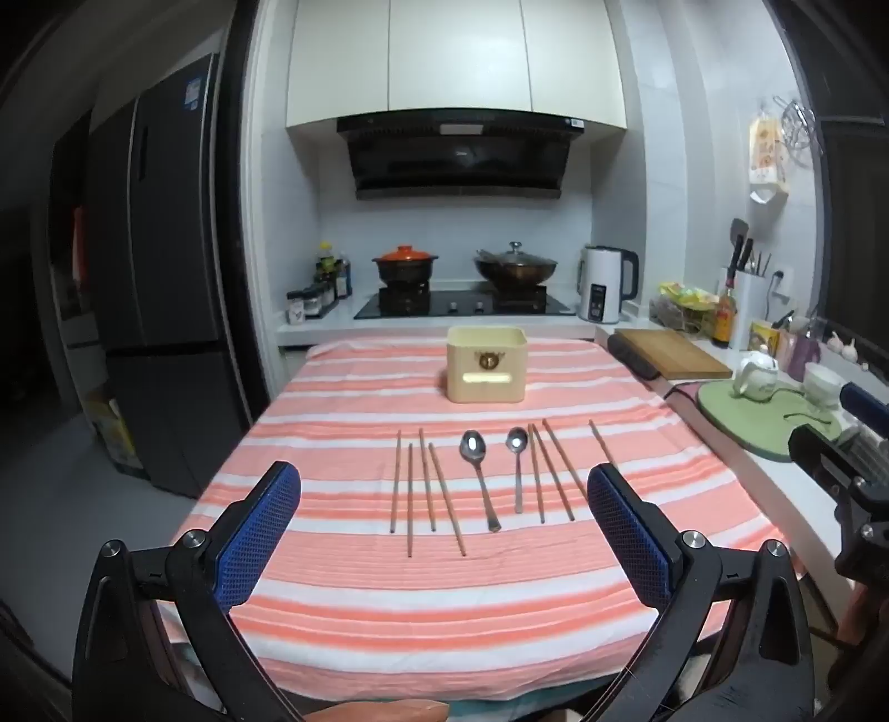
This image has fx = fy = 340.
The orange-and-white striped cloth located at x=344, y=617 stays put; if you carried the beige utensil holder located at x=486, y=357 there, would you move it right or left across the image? Left.
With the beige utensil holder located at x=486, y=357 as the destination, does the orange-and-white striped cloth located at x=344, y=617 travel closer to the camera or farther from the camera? Farther.
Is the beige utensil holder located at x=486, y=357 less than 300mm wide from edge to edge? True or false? True.
